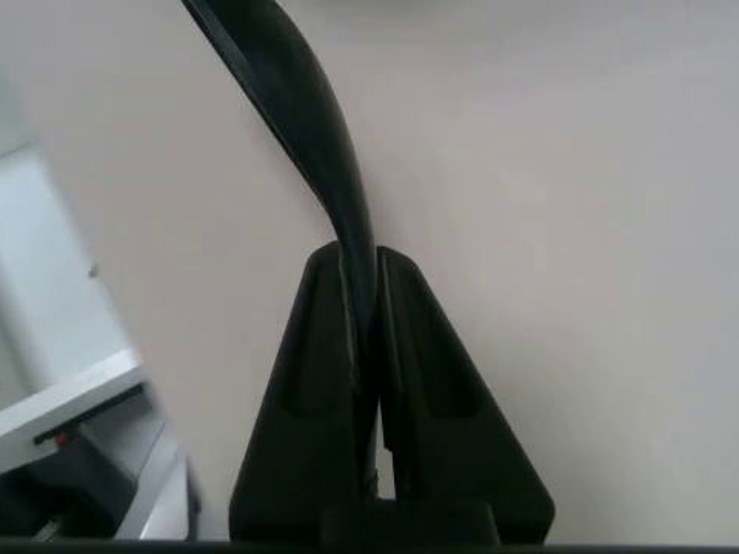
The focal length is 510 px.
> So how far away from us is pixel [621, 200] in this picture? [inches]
8.7 in
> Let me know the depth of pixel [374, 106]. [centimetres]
20.1 cm
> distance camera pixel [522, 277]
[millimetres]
204 mm
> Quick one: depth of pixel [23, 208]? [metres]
0.534 m
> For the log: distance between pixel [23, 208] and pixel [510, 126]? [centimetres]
55.1 cm
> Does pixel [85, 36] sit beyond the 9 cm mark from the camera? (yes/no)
yes
